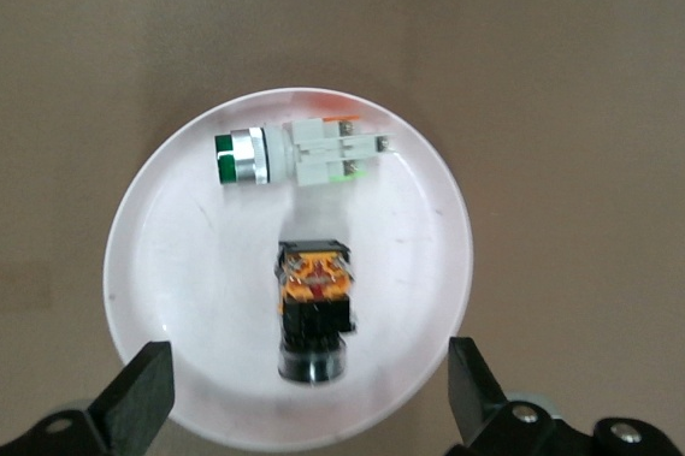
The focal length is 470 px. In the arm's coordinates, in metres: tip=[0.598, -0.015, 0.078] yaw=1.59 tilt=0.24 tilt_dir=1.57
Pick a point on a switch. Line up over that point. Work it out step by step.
Switch: pixel (313, 303)
Where the gripper would land: (291, 292)
Gap right in the picture ≈ 0.010 m
Gap up in the picture ≈ -0.006 m
Picture right, in the arm's axes = (cos(yaw), sin(yaw)) = (cos(1.59), sin(1.59)) = (-0.019, 1.000)
Picture up, in the arm's axes = (-sin(yaw), cos(yaw)) = (-1.000, -0.019)
Move = gap right × picture right + gap up × picture up = 0.010 × (-0.019, 1.000) + (-0.006) × (-1.000, -0.019) = (0.006, 0.010) m
Target = tip + move = (0.598, -0.015) + (0.006, 0.010) = (0.604, -0.005) m
Length of the move = √(0.006² + 0.010²) = 0.012 m
Already lined up (within 0.02 m)? 0.012 < 0.02, so yes
